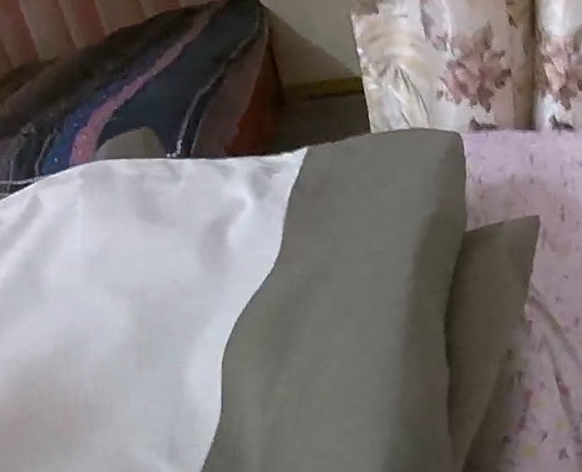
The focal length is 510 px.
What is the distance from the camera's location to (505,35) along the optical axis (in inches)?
12.31

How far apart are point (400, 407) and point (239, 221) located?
0.15m

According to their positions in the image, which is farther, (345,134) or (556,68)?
(345,134)

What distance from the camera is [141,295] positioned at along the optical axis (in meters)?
0.22

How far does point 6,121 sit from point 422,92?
71.61 inches

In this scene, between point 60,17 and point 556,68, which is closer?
point 556,68

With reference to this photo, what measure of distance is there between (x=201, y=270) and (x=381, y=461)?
14.3cm

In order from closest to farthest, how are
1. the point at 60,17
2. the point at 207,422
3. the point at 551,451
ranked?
1. the point at 551,451
2. the point at 207,422
3. the point at 60,17

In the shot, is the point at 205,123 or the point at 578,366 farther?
the point at 205,123

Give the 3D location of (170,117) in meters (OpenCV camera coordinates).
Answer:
(-0.297, -0.304, 1.229)

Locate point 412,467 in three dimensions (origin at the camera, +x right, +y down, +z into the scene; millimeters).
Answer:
(25, 46, 94)

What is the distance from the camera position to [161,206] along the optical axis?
0.26 meters

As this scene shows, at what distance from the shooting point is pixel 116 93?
58.74 inches

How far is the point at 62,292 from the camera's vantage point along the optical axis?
0.770 ft

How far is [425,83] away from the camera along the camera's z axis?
1.237 ft

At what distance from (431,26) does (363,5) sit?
0.278ft

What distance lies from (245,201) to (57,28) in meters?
3.41

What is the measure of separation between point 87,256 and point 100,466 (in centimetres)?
11.2

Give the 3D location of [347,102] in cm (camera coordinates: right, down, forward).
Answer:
(25.8, -64.7, 238.4)

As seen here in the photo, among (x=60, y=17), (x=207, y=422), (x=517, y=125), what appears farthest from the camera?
(x=60, y=17)

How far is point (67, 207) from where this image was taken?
0.914 feet

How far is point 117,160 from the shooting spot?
1.006ft

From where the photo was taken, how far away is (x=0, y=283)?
0.834 feet
